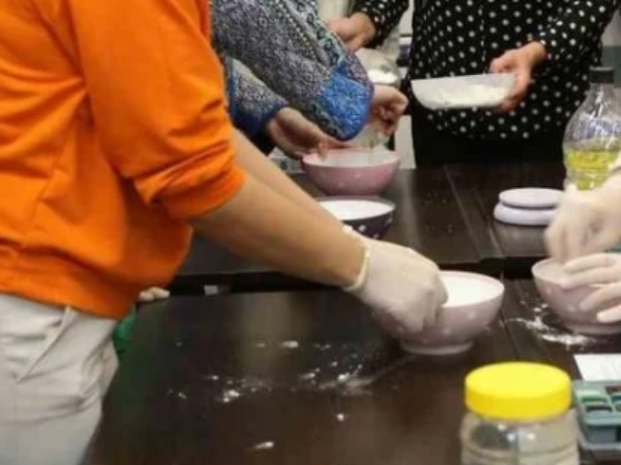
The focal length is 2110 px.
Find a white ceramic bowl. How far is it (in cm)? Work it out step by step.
Pixel: (456, 317)
Edges: (410, 351), (501, 284)
Span in the image = sqrt((501 - 410)^2 + (351 - 284)^2) = 113 px
Actual span: about 12.5 cm
Depth = focal length * actual span / span in the image = 2110 * 12.5 / 113 = 233.4 cm
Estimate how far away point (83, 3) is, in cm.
216.8
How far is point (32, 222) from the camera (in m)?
2.212
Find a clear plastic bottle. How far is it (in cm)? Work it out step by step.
Pixel: (597, 141)
Edges: (591, 68), (615, 252)
Span in the image = sqrt((615 - 591)^2 + (252 - 68)^2) = 186 px
Actual span: about 25.5 cm
Depth = focal length * actual span / span in the image = 2110 * 25.5 / 186 = 289.3 cm
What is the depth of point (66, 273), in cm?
222.9
